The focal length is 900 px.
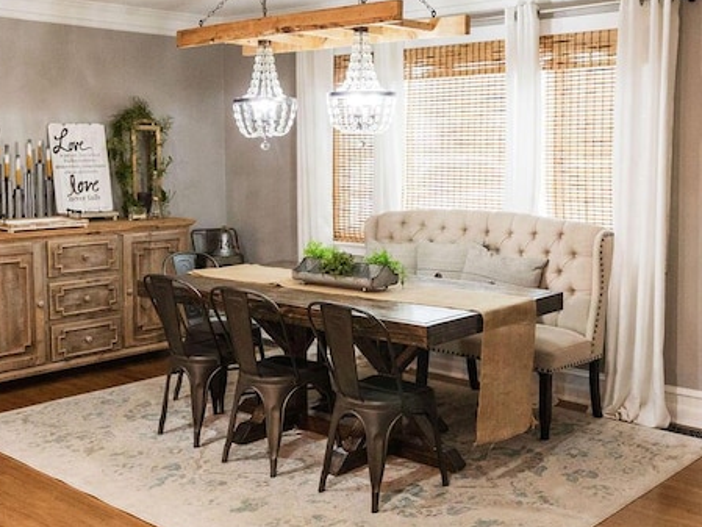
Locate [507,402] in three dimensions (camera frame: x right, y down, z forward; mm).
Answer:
(709, 630, 4045)

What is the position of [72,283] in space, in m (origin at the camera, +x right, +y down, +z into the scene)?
(-1.74, 0.13, 5.64)

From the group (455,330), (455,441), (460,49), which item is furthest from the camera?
(460,49)

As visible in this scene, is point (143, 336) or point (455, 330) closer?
point (455, 330)

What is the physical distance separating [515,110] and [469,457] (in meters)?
2.09

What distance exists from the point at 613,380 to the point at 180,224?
3.06 metres

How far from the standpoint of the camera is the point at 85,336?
5754mm

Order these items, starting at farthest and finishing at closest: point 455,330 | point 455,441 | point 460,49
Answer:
point 460,49, point 455,441, point 455,330

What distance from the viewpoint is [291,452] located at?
433 centimetres

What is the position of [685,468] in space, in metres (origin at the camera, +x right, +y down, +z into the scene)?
(1.54, 0.94, 4.10)

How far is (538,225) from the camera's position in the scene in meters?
5.07

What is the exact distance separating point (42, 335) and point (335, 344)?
2.62m

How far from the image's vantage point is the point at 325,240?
6.36 meters

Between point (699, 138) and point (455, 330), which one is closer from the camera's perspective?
point (455, 330)

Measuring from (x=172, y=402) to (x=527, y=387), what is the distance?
212 cm

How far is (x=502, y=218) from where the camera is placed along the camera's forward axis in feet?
17.3

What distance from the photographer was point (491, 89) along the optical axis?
17.9ft

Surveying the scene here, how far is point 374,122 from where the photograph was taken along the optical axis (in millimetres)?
4017

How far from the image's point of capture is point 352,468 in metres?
4.04

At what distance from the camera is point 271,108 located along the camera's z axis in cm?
426

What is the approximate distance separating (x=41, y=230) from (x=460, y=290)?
8.83 feet

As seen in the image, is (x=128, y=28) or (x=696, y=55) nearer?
(x=696, y=55)

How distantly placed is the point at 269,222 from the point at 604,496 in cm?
369
